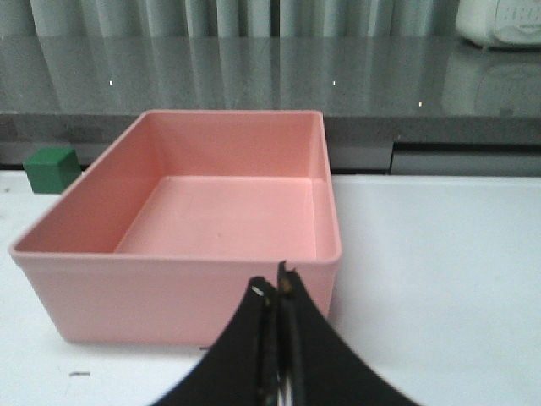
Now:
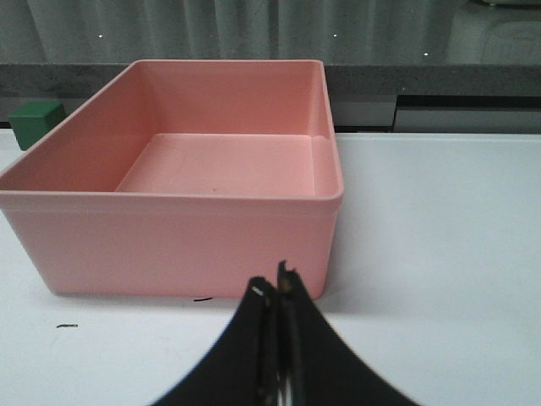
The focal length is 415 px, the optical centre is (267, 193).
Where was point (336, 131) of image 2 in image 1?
[335, 175]
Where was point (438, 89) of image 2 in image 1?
[432, 137]
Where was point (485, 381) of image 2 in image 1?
out of view
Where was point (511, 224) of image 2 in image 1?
[504, 271]
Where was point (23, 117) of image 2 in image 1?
[37, 164]
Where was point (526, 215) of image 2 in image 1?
[518, 262]
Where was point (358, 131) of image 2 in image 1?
[357, 175]
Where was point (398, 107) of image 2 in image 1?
[394, 152]
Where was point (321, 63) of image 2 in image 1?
[320, 114]
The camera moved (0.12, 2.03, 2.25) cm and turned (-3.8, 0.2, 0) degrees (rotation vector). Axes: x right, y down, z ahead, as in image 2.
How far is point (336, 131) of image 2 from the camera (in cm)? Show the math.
Same point in image 1: (335, 175)
Lens distortion: small
Without the rotation = (335, 175) rotated by (3.8, -0.2, 0) degrees = (334, 147)
Shift in y = 147 - 131 = 16 px
Pixels from centre = 147 - 193 = -46 px
Depth = (focal length * move down - pixels from centre * move ahead) / shift = (415 * 2.03 - (-46) * 2.25) / 16 = (842.45 - (-103.5)) / 16 = 945.95 / 16 = 59.1 cm
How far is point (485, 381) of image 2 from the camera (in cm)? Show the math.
Same point in image 1: out of view, so can't triangulate
Depth by eye ~ 26.7 cm
